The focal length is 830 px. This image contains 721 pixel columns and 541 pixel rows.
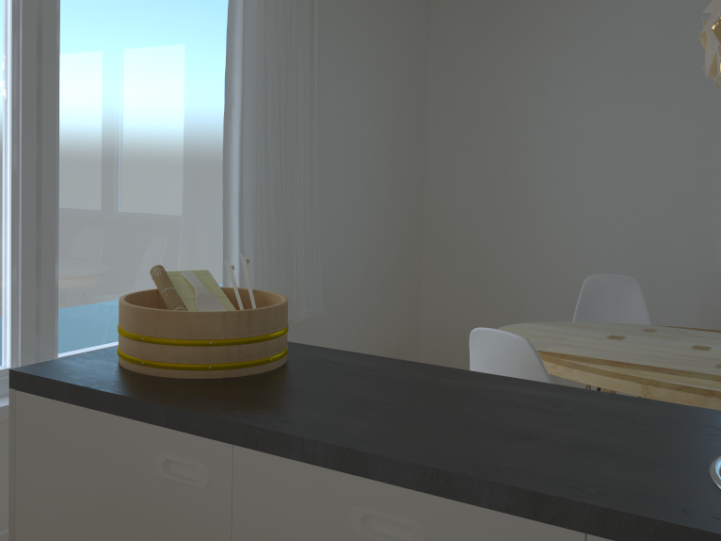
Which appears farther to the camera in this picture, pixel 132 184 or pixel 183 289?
pixel 132 184

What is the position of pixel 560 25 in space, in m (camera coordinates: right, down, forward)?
(1.22, -1.50, 5.06)

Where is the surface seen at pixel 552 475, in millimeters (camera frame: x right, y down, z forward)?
(276, 293, 1225)

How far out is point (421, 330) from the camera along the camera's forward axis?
5.73 meters

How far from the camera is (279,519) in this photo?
1.40 metres

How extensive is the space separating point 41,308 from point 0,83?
2.74ft

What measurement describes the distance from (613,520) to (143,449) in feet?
2.78

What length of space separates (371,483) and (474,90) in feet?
14.4

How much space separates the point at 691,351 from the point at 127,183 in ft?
7.72

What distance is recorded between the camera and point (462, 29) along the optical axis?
5381 mm

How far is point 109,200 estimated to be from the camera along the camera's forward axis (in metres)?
3.37

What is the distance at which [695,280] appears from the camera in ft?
15.8

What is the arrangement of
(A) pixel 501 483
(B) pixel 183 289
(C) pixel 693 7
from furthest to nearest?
1. (C) pixel 693 7
2. (B) pixel 183 289
3. (A) pixel 501 483

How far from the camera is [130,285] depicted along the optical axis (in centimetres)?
351

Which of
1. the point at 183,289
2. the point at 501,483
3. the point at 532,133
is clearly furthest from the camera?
the point at 532,133

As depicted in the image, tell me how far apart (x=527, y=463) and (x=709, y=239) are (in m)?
3.90

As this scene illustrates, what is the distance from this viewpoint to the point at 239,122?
3.78 m

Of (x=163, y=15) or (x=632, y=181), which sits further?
(x=632, y=181)

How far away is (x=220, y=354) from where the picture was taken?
1709 millimetres

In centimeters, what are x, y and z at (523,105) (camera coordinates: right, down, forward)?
(103, -104, 522)

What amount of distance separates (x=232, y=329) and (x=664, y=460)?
0.85 metres

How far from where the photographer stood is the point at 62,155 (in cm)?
315

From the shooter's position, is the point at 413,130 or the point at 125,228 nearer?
the point at 125,228
